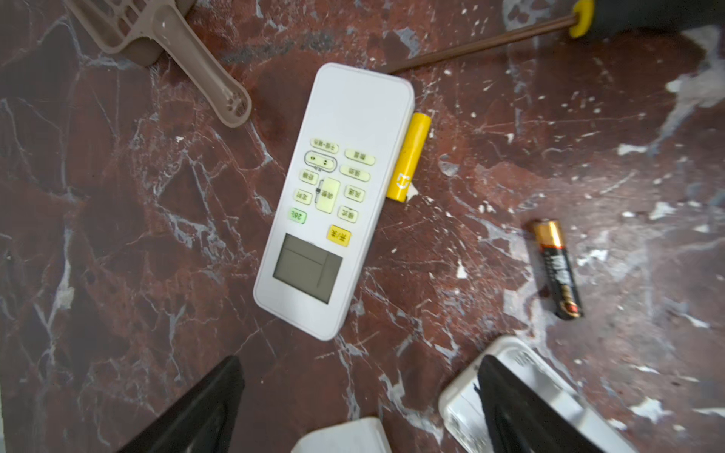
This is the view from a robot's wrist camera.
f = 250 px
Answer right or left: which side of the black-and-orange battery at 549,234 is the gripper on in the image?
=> Left.
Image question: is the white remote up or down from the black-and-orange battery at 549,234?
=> Up.
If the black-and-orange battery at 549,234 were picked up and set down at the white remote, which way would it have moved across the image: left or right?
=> Left.
